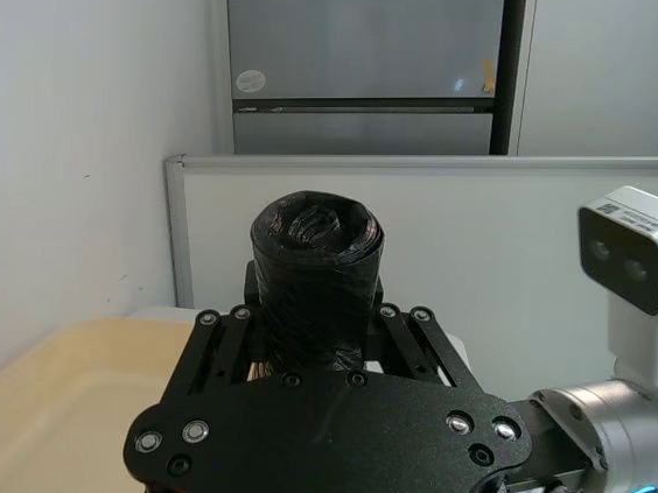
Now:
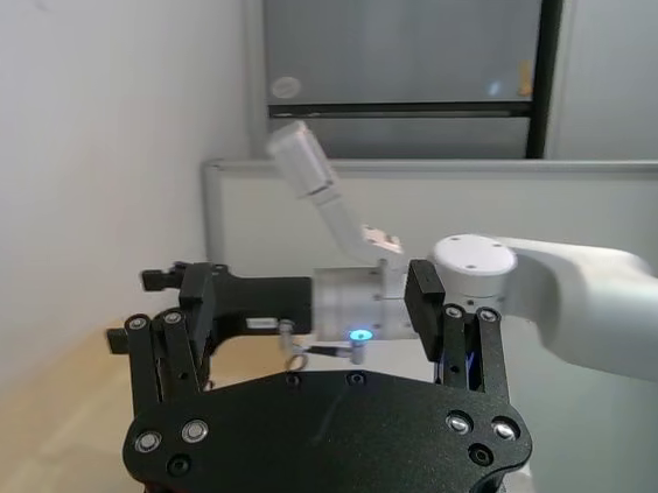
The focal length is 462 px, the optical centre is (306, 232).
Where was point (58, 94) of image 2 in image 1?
[4, 87]
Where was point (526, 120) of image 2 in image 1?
[490, 116]
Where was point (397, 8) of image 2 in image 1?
[363, 3]
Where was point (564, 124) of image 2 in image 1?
[525, 121]
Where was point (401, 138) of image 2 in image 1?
[368, 134]
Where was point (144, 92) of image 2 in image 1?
[100, 85]
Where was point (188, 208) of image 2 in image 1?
[149, 205]
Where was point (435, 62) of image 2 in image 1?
[401, 58]
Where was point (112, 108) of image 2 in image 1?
[65, 102]
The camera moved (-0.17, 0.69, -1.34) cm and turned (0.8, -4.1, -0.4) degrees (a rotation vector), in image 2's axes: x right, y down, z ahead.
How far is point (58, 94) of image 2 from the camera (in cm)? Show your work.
Match in image 1: (4, 87)
Lens distortion: small
Without the rotation = (4, 87) rotated by (-0.8, 4.1, 0.4) degrees = (51, 98)
Parallax in x = 51 - 58 = -7 px, too small to triangulate
Estimated depth ≈ 52.1 cm
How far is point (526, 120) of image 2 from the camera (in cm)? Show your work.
Match in image 1: (490, 116)
Lens distortion: small
Without the rotation = (490, 116) rotated by (-0.8, 4.1, 0.4) degrees = (530, 121)
Parallax in x = 530 - 526 = 4 px, too small to triangulate
Estimated depth ≈ 103.9 cm
